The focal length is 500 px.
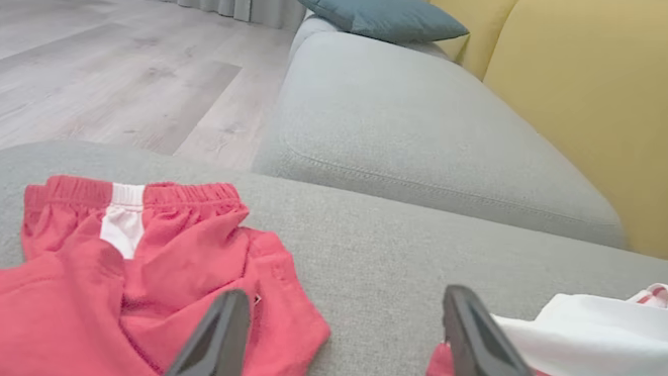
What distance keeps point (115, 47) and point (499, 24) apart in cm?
157.4

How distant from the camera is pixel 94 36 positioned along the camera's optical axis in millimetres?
2293

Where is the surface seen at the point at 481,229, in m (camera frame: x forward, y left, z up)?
(0.470, -0.141, -0.040)

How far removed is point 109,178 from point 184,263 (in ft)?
0.716

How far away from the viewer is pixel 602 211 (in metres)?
0.724

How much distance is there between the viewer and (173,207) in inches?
11.94

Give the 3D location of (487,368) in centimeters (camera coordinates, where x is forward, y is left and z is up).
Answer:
(7.5, -2.4, -2.9)

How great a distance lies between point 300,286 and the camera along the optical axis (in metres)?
0.297

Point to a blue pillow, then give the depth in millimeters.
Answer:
(378, 12), 1698 millimeters

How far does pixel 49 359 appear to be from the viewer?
0.630ft

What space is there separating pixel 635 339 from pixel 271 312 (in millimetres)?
198

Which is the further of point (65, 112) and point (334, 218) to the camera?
point (65, 112)

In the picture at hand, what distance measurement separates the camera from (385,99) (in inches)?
34.95

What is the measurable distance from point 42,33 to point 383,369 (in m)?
2.367

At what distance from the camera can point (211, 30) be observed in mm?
3036

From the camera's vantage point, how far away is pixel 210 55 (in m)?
2.478

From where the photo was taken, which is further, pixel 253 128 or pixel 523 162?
pixel 253 128

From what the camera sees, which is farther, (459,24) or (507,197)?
(459,24)
